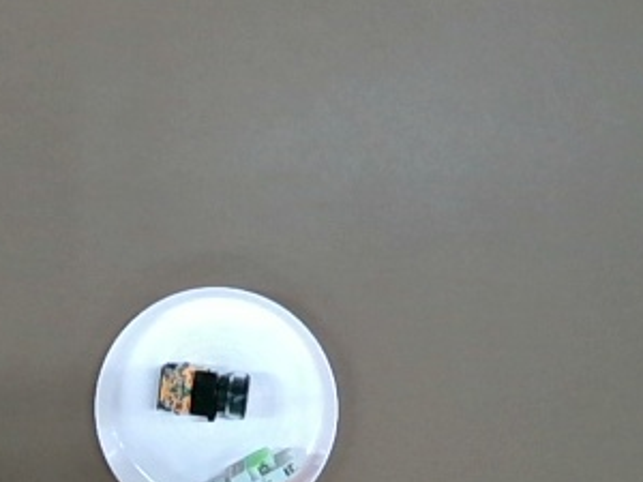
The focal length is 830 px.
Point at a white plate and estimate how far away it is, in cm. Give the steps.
Pixel: (161, 453)
Endpoints: (95, 409), (337, 409)
Apparent size = 337 - 95 = 242 px
Actual size ≈ 18.5 cm
Depth = focal length · actual size / apparent size = 830 · 18.5 / 242 = 63.5 cm
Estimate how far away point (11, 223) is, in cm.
65.2
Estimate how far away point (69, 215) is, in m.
0.65
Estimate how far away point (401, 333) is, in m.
0.64
